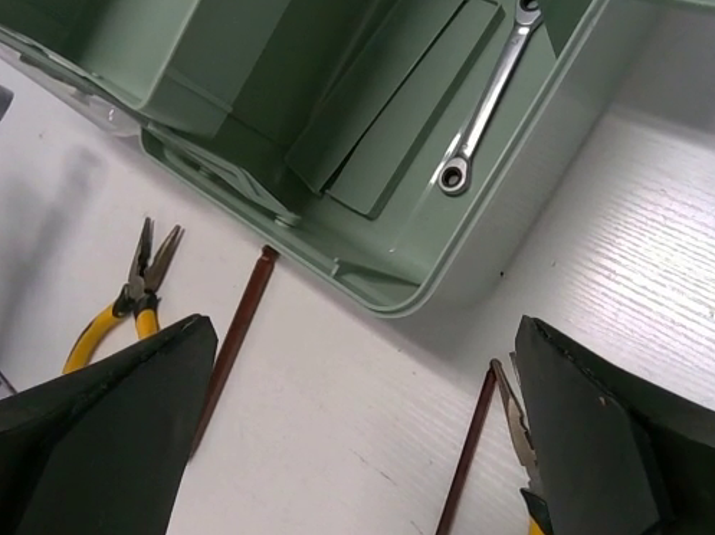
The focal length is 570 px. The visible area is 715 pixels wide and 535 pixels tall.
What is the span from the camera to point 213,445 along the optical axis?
0.403 metres

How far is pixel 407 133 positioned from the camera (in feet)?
1.201

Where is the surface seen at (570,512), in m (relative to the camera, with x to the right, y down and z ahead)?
(0.042, 0.048, 0.108)

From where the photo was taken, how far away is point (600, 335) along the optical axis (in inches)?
11.42

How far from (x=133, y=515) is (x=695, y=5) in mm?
251

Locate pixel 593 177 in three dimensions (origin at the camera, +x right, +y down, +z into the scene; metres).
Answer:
(0.132, -0.050, 0.308)

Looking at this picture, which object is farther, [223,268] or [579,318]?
[223,268]

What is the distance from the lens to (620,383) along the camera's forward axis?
0.097m

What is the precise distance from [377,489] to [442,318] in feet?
0.359

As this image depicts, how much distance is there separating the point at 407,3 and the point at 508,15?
0.071m

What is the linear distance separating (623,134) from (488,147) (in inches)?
3.03

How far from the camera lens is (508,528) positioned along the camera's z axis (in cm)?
29.4

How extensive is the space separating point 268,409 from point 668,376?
0.248 meters

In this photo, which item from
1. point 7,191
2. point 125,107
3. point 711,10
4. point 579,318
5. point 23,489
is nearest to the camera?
point 23,489

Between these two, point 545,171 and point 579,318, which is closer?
point 545,171

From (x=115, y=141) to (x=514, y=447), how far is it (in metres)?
0.439

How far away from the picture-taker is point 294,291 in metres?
0.394

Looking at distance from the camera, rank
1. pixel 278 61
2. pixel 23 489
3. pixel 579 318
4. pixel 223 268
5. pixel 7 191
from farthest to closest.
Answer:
1. pixel 7 191
2. pixel 223 268
3. pixel 278 61
4. pixel 579 318
5. pixel 23 489

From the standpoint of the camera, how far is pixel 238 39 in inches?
10.55

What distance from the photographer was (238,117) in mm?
365

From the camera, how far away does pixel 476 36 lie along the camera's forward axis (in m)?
0.354

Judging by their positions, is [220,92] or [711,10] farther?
[220,92]

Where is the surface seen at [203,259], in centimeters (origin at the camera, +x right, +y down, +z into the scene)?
(-11.9, -0.6, 44.4)
